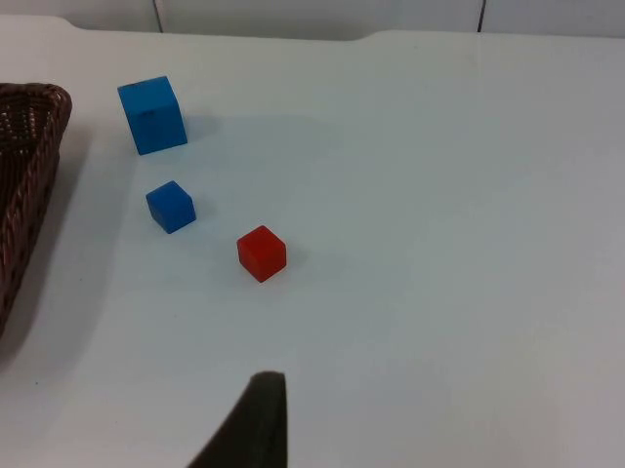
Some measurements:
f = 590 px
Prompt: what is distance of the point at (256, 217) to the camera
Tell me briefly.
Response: That's 53.6 centimetres.

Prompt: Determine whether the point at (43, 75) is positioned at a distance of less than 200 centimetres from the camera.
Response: yes

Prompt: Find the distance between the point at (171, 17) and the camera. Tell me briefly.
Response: Somewhere near 75.8 centimetres.

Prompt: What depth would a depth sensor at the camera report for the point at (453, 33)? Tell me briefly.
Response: 72.3 centimetres, roughly.

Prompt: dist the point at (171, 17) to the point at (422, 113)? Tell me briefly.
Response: Roughly 35.6 centimetres in a straight line.

